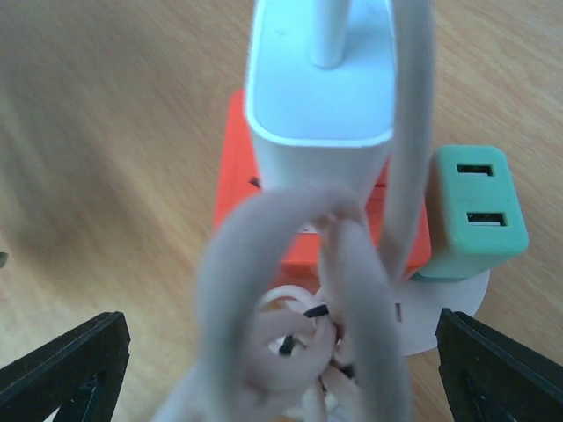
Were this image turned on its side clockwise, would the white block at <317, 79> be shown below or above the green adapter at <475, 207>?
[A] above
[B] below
[A]
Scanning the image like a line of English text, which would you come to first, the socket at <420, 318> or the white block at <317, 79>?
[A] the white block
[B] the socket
[A]
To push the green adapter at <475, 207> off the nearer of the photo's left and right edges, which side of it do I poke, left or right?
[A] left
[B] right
[A]
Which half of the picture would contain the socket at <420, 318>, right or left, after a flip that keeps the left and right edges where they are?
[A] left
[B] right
[B]
